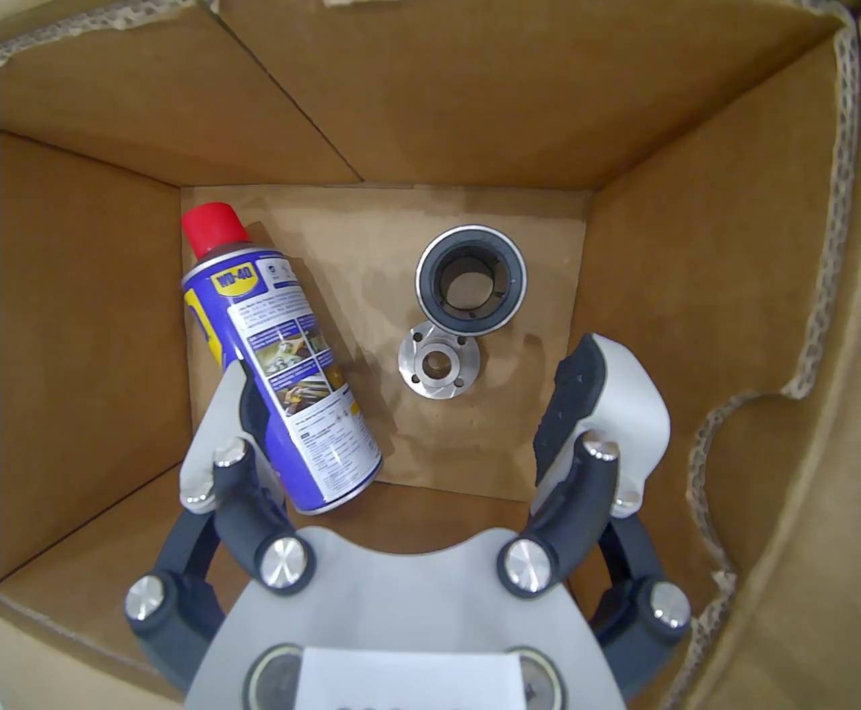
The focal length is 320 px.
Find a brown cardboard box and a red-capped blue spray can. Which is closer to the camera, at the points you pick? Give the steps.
Brown cardboard box: at (471, 99), depth ~ 10.8 cm
Red-capped blue spray can: at (282, 363), depth ~ 17.7 cm
Depths: 10.8 < 17.7
Closer to the camera: brown cardboard box
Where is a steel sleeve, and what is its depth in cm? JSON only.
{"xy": [471, 278], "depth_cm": 21.3}
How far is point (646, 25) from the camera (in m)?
0.067
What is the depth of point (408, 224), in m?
0.211
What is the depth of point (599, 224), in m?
0.179
